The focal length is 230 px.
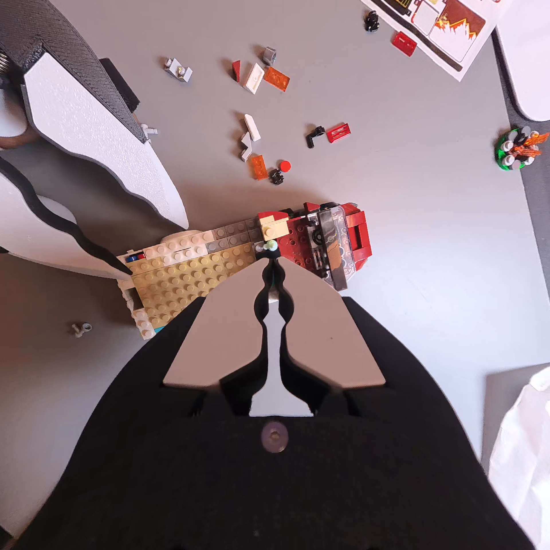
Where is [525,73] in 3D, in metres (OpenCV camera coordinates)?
(0.196, -0.157, 0.180)

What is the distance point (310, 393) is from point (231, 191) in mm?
154

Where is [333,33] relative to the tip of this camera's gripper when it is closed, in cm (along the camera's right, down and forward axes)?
(4.2, -16.3, 2.0)

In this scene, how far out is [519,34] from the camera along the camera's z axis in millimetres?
174

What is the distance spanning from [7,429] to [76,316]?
120mm

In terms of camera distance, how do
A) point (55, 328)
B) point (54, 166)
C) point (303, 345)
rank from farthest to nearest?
point (55, 328), point (54, 166), point (303, 345)

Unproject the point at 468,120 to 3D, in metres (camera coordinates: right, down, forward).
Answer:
(0.156, -0.125, 0.187)

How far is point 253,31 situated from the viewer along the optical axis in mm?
158

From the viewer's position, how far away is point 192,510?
0.040 m

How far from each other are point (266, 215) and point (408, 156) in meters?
0.140

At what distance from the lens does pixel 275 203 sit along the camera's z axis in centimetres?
18.3

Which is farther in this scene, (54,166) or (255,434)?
(54,166)

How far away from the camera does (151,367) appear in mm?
68

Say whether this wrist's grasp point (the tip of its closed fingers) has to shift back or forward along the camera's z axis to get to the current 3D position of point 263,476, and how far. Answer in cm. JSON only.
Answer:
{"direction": "back", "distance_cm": 10.0}

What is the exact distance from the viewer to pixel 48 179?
0.531ft

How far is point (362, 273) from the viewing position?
204mm

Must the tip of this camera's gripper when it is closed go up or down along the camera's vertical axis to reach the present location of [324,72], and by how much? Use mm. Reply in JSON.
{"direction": "up", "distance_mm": 139}

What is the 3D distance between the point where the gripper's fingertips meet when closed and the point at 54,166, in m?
0.168

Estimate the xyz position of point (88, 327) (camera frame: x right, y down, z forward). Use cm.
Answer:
(-14.9, 4.2, 18.4)

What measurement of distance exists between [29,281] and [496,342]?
0.420 m

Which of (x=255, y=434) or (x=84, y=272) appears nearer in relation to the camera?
(x=255, y=434)

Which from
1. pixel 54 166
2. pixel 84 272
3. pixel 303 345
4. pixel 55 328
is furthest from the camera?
pixel 55 328

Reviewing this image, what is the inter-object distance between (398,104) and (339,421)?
0.731ft

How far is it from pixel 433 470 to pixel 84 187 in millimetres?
230

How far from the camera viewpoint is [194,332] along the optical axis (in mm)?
79

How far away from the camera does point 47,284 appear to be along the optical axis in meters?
0.176

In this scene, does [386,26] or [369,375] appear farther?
[386,26]
